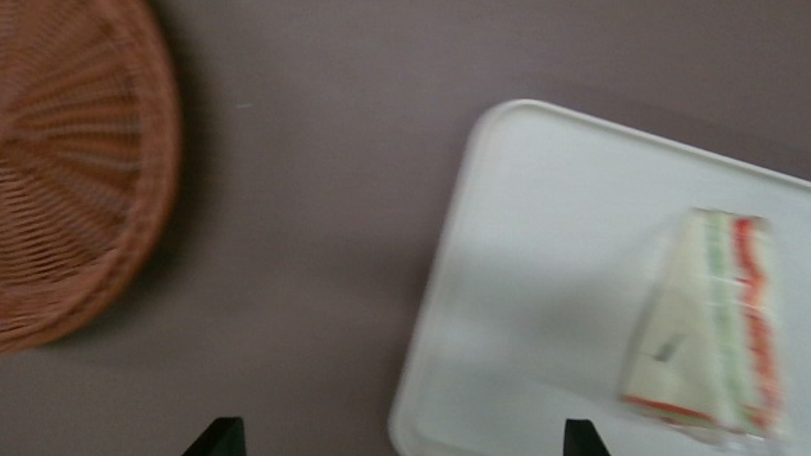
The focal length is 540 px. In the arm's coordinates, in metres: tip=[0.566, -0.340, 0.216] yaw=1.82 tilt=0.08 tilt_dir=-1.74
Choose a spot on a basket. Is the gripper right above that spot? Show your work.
Basket: at (70, 135)
Going straight down, the gripper lands at: (450, 288)
Error right in the picture ≈ -0.251 m
Error up in the picture ≈ 0.106 m
Picture right, in the arm's axes = (cos(yaw), sin(yaw)) = (cos(1.82), sin(1.82)) = (-0.247, 0.969)
Picture up, in the arm's axes = (-sin(yaw), cos(yaw)) = (-0.969, -0.247)
Move = error right × picture right + error up × picture up = -0.251 × (-0.247, 0.969) + 0.106 × (-0.969, -0.247) = (-0.041, -0.269) m
Goal = tip + move = (0.566, -0.340) + (-0.041, -0.269) = (0.525, -0.609) m
Distance to move = √((-0.041)² + (-0.269)²) = 0.272 m
Lined up (within 0.02 m)? 0.272 ≥ 0.02, so no
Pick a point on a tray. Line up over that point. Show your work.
Tray: at (543, 274)
Going straight down, the gripper lands at: (450, 288)
Error right in the picture ≈ 0.063 m
Error up in the picture ≈ 0.009 m
Picture right, in the arm's axes = (cos(yaw), sin(yaw)) = (cos(1.82), sin(1.82)) = (-0.247, 0.969)
Picture up, in the arm's axes = (-sin(yaw), cos(yaw)) = (-0.969, -0.247)
Move = error right × picture right + error up × picture up = 0.063 × (-0.247, 0.969) + 0.009 × (-0.969, -0.247) = (-0.024, 0.059) m
Goal = tip + move = (0.566, -0.340) + (-0.024, 0.059) = (0.542, -0.281) m
Distance to move = √((-0.024)² + 0.059²) = 0.064 m
Lined up already (within 0.02 m)? 0.064 ≥ 0.02, so no
